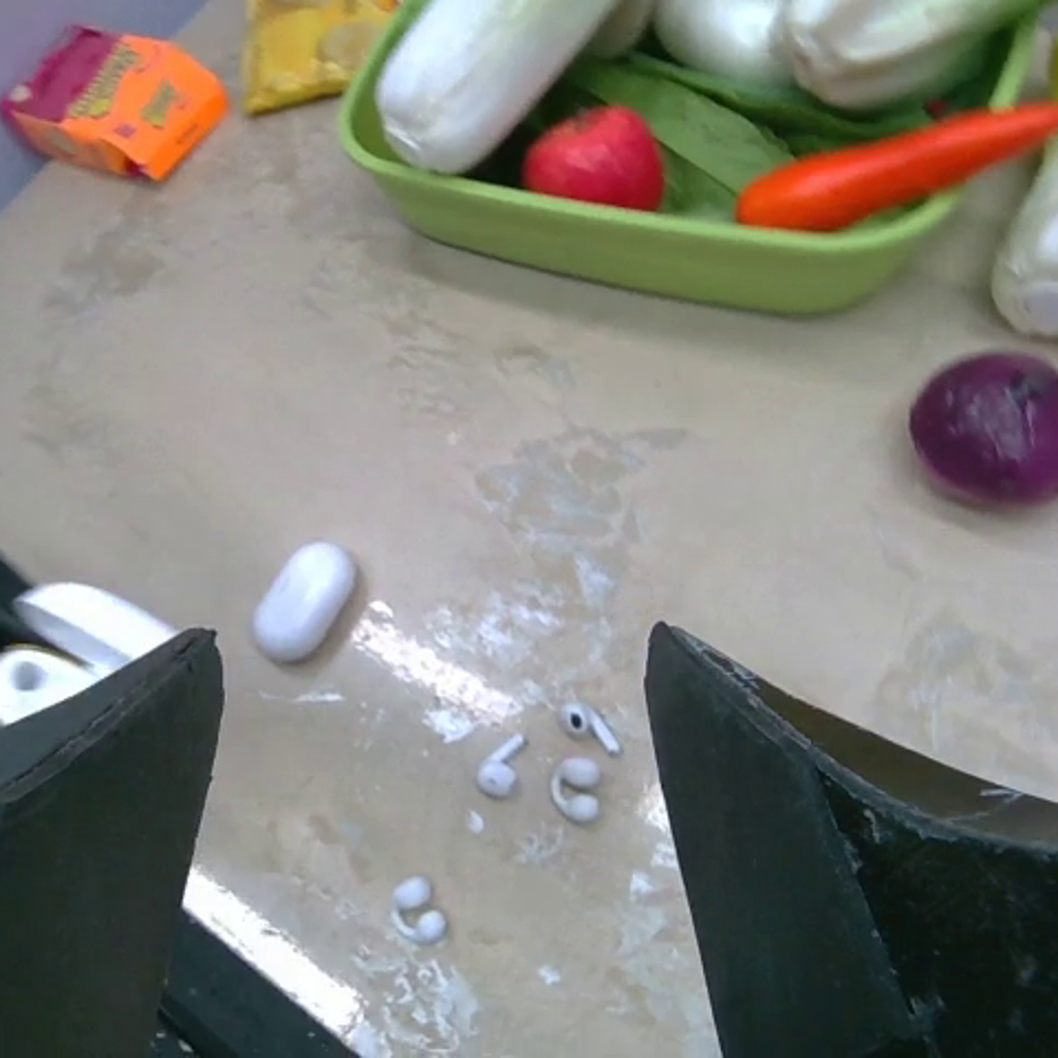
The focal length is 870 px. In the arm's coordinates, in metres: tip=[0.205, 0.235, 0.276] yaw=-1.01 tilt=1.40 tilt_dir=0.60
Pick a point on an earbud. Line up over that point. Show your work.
Earbud: at (580, 772)
Spot straight below the gripper: (584, 880)
Error right in the picture ≈ 0.003 m
Error up in the picture ≈ 0.043 m
Picture right, in the arm's axes = (cos(yaw), sin(yaw)) = (cos(-1.01), sin(-1.01)) = (0.532, -0.847)
Picture up, in the arm's axes = (-sin(yaw), cos(yaw)) = (0.847, 0.532)
Move = error right * picture right + error up * picture up = 0.003 * (0.532, -0.847) + 0.043 * (0.847, 0.532) = (0.038, 0.020) m
Target = tip + move = (0.205, 0.235) + (0.038, 0.020) = (0.243, 0.255) m
Distance to move = sqrt(0.038^2 + 0.020^2) = 0.043 m
Lined up already (within 0.02 m)? 0.043 >= 0.02, so no
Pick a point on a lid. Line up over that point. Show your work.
Lid: at (100, 629)
Spot straight below the gripper: (584, 880)
Error right in the picture ≈ -0.091 m
Error up in the picture ≈ 0.028 m
Picture right, in the arm's axes = (cos(yaw), sin(yaw)) = (cos(-1.01), sin(-1.01)) = (0.532, -0.847)
Picture up, in the arm's axes = (-sin(yaw), cos(yaw)) = (0.847, 0.532)
Move = error right * picture right + error up * picture up = -0.091 * (0.532, -0.847) + 0.028 * (0.847, 0.532) = (-0.025, 0.092) m
Target = tip + move = (0.205, 0.235) + (-0.025, 0.092) = (0.180, 0.327) m
Distance to move = sqrt((-0.025)^2 + 0.092^2) = 0.095 m
Lined up already (within 0.02 m)? 0.095 >= 0.02, so no
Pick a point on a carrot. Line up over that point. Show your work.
Carrot: at (834, 188)
Spot straight below the gripper: (584, 880)
Error right in the picture ≈ 0.153 m
Error up in the picture ≈ 0.294 m
Picture right, in the arm's axes = (cos(yaw), sin(yaw)) = (cos(-1.01), sin(-1.01)) = (0.532, -0.847)
Picture up, in the arm's axes = (-sin(yaw), cos(yaw)) = (0.847, 0.532)
Move = error right * picture right + error up * picture up = 0.153 * (0.532, -0.847) + 0.294 * (0.847, 0.532) = (0.330, 0.027) m
Target = tip + move = (0.205, 0.235) + (0.330, 0.027) = (0.535, 0.262) m
Distance to move = sqrt(0.330^2 + 0.027^2) = 0.331 m
Lined up already (within 0.02 m)? 0.331 >= 0.02, so no
